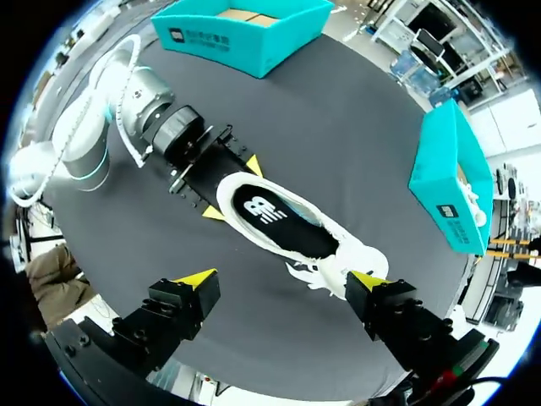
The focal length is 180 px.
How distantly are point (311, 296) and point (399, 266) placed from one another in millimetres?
226

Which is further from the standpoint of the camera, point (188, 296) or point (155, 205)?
point (155, 205)

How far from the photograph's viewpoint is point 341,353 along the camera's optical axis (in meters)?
0.312

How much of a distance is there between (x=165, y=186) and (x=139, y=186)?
0.213ft

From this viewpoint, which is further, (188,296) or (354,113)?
(354,113)

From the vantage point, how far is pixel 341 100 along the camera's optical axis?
332 millimetres

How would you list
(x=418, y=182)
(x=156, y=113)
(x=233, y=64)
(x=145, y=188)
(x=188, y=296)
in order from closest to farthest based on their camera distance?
(x=188, y=296) → (x=156, y=113) → (x=145, y=188) → (x=233, y=64) → (x=418, y=182)

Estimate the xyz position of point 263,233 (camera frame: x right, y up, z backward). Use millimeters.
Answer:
(-32, -38, -269)

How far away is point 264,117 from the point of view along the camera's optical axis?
303mm

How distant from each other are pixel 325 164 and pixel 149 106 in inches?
12.21

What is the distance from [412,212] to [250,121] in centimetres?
41.8

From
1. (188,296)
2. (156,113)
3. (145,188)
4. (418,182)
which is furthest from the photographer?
(418,182)

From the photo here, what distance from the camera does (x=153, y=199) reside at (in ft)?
0.869

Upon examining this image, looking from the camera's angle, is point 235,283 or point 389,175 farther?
point 389,175

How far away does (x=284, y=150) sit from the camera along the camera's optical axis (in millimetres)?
306

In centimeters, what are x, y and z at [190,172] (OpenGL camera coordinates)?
(-16.5, 6.4, -27.9)

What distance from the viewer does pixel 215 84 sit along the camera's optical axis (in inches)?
11.38

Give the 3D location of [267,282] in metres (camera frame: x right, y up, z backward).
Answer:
(-0.029, -0.131, -0.293)

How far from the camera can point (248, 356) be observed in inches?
10.94

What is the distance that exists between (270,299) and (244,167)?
240mm

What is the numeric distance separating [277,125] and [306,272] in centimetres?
27.2

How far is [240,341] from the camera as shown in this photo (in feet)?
0.913

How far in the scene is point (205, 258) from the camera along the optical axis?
0.911 feet
